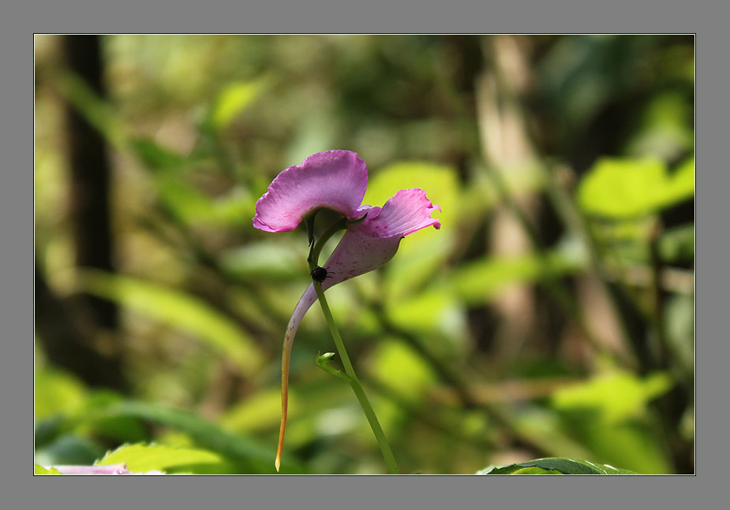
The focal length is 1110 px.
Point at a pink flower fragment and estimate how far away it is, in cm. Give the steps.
Pixel: (357, 238)
Endpoints: (277, 470), (360, 160)
Size in pixels = sqrt((360 - 277)**2 + (470 - 160)**2) = 321 px
True size ~ 4.8 cm
Depth = focal length * true size / size in pixels = 1110 * 4.8 / 321 = 16.6 cm
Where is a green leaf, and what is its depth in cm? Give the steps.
Pixel: (204, 435)
Endpoints: (96, 410), (305, 470)
Size in pixels = sqrt((305 - 96)**2 + (470 - 410)**2) = 217 px
True size ~ 4.6 cm
Depth = focal length * true size / size in pixels = 1110 * 4.6 / 217 = 23.5 cm
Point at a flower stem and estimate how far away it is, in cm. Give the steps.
Pixel: (356, 384)
Endpoints: (313, 283), (395, 474)
Size in pixels = sqrt((395 - 313)**2 + (474 - 283)**2) = 208 px
True size ~ 3.1 cm
Depth = focal length * true size / size in pixels = 1110 * 3.1 / 208 = 16.5 cm
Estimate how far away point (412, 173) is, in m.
0.300
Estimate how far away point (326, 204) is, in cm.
16.6
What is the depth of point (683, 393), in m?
0.313
